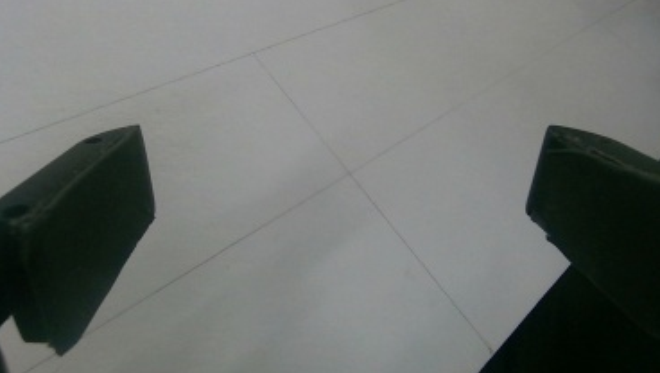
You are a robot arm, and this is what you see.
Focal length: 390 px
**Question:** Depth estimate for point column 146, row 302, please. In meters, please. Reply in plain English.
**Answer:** 0.15 meters, roughly.

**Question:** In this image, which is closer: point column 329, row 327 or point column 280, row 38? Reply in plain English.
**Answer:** Point column 329, row 327 is closer to the camera.

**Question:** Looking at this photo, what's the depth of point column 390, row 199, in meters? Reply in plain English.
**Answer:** It's 0.21 meters away.

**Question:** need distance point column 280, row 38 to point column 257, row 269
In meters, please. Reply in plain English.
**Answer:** It comes to 0.14 meters.

